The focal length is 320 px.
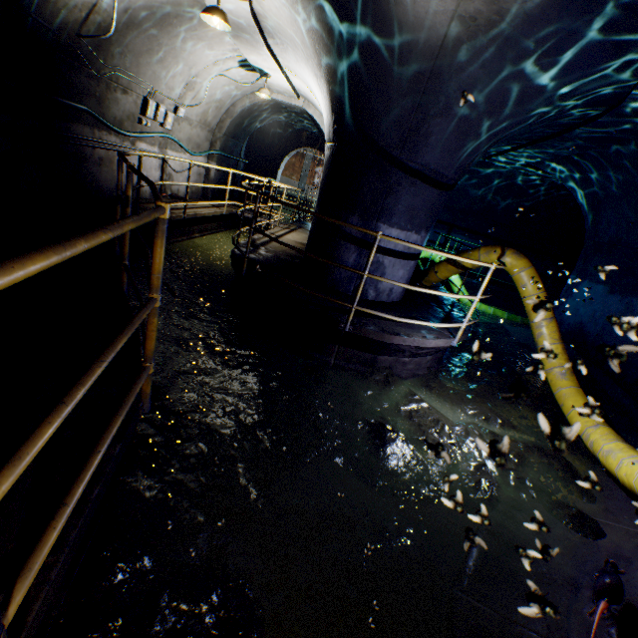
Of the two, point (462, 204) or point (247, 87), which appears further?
point (462, 204)

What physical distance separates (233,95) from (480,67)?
8533mm

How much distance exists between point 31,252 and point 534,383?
7956 millimetres

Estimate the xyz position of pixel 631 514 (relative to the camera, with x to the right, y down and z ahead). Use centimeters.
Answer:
(337, 211, 344)

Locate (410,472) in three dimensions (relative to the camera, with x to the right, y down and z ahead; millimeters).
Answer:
(955, 1602, 3340)

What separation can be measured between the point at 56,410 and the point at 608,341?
929 centimetres

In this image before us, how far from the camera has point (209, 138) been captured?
34.7 ft

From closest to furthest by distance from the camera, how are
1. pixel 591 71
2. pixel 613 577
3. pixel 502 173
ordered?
pixel 613 577
pixel 591 71
pixel 502 173

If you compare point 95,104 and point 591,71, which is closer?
point 591,71

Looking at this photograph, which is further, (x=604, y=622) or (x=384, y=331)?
(x=384, y=331)

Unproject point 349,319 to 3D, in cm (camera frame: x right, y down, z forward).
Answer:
(41, 1, 425)

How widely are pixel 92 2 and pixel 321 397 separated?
21.5ft

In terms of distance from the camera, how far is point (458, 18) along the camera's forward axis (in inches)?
132

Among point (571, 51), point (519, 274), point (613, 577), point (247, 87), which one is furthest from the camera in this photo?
point (247, 87)

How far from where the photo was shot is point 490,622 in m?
2.24

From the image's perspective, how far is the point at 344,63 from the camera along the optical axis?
171 inches

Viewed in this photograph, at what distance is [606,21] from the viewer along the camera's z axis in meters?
3.17

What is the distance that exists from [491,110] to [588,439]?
4.69m

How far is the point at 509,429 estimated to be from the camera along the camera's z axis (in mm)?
4527

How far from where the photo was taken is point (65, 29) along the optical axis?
15.1 feet

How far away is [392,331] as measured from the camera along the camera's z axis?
14.8ft

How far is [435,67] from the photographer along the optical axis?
382cm

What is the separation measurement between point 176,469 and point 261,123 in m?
13.9
